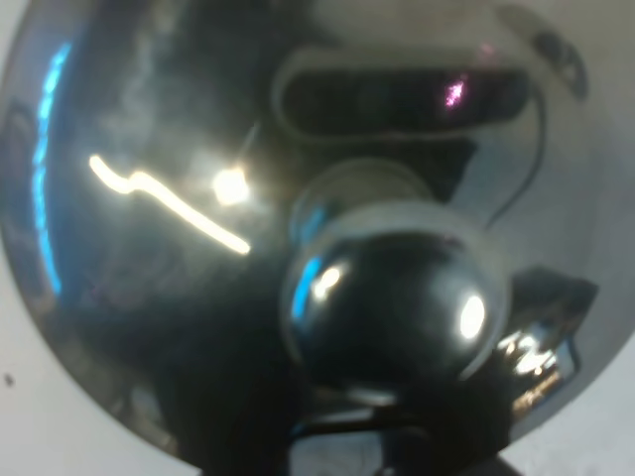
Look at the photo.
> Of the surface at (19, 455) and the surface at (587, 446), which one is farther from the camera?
surface at (587, 446)
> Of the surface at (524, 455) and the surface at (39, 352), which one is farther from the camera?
surface at (524, 455)
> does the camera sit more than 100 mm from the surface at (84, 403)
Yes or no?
Yes
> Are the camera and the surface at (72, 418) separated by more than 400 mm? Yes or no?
No
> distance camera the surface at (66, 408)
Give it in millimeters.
243
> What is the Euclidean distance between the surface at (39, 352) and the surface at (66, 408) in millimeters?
25
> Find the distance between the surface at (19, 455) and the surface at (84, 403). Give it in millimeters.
34
